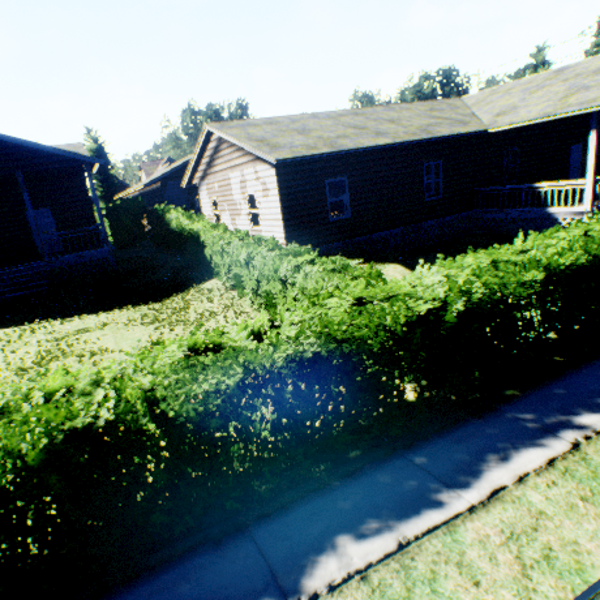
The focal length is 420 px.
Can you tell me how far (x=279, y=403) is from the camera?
4.81 m

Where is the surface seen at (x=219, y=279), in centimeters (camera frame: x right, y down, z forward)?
(-296, -72, 1496)

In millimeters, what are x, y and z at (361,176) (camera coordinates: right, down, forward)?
(2400, -4940, 17359)

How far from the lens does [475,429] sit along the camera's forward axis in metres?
5.89

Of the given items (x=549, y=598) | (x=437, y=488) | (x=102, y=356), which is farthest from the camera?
(x=102, y=356)

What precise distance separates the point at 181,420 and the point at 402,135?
16124 millimetres

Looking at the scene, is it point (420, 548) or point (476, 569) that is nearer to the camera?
point (476, 569)

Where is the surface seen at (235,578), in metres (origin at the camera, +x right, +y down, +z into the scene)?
(-0.65, 2.75, 3.96)

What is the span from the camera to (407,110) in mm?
22285

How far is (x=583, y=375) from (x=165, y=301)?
428 inches

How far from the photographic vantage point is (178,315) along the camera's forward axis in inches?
490

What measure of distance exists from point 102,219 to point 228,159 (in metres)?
6.19

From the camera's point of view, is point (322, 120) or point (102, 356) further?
point (322, 120)

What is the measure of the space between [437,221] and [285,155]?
8615 mm

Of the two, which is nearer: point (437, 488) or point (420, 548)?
point (420, 548)

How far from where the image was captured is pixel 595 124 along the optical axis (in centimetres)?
1575

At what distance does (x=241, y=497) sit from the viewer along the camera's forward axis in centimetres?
517

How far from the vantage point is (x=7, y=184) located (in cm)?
1870

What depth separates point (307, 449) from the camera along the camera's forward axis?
5103 millimetres

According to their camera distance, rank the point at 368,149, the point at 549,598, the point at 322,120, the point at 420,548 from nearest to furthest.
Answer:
the point at 549,598 < the point at 420,548 < the point at 368,149 < the point at 322,120

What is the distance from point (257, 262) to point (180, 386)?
787cm

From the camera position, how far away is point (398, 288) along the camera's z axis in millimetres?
6214

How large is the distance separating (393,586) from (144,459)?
260 centimetres
